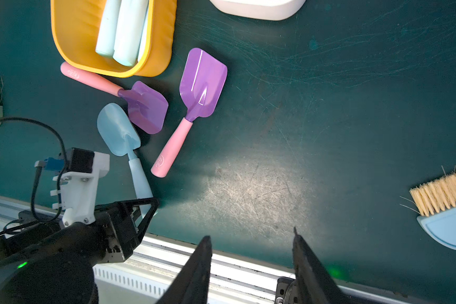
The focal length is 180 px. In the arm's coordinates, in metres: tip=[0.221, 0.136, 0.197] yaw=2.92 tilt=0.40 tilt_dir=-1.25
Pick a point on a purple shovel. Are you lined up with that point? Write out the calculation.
Purple shovel: at (146, 107)
Going straight down, the gripper lands at: (275, 167)
Error right in the picture ≈ -0.219 m
Error up in the picture ≈ 0.088 m
Picture right, in the arm's axes = (cos(yaw), sin(yaw)) = (cos(2.92), sin(2.92)) = (-0.976, 0.220)
Picture up, in the arm's axes = (-sin(yaw), cos(yaw)) = (-0.220, -0.976)
Move = error right × picture right + error up × picture up = -0.219 × (-0.976, 0.220) + 0.088 × (-0.220, -0.976) = (0.194, -0.134) m
Target = tip + move = (0.221, 0.136) + (0.194, -0.134) = (0.415, 0.002) m
Length of the move = √(0.194² + (-0.134)²) = 0.236 m
Lined up (within 0.02 m)? 0.236 ≥ 0.02, so no
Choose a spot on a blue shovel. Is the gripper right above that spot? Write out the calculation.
Blue shovel: at (118, 130)
Going straight down, the gripper lands at: (275, 167)
Error right in the picture ≈ -0.284 m
Error up in the picture ≈ 0.051 m
Picture right, in the arm's axes = (cos(yaw), sin(yaw)) = (cos(2.92), sin(2.92)) = (-0.976, 0.220)
Picture up, in the arm's axes = (-sin(yaw), cos(yaw)) = (-0.220, -0.976)
Move = error right × picture right + error up × picture up = -0.284 × (-0.976, 0.220) + 0.051 × (-0.220, -0.976) = (0.266, -0.112) m
Target = tip + move = (0.221, 0.136) + (0.266, -0.112) = (0.487, 0.024) m
Length of the move = √(0.266² + (-0.112)²) = 0.289 m
Lined up (within 0.02 m)? 0.289 ≥ 0.02, so no
